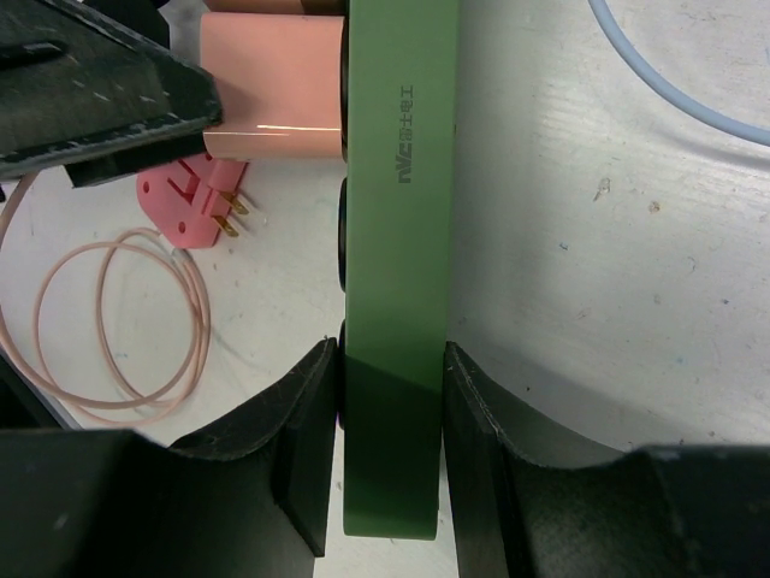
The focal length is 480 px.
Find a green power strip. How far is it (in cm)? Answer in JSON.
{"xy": [397, 145], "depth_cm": 12.4}
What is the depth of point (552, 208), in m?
0.148
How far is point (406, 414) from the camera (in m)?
0.134
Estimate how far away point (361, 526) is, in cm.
14.0
